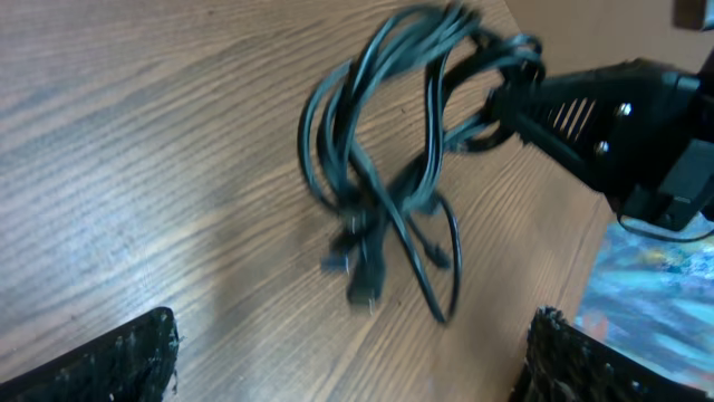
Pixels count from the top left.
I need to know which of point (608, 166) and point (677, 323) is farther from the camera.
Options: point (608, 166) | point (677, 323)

point (677, 323)

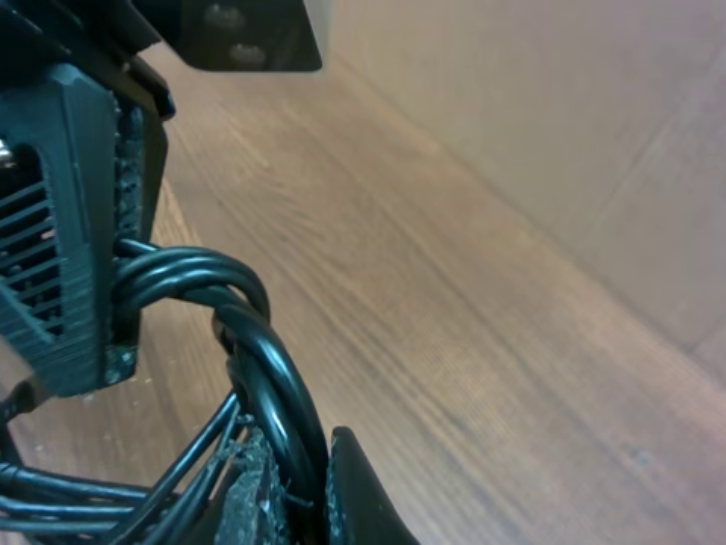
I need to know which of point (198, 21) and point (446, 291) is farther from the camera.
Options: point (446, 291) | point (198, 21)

point (446, 291)

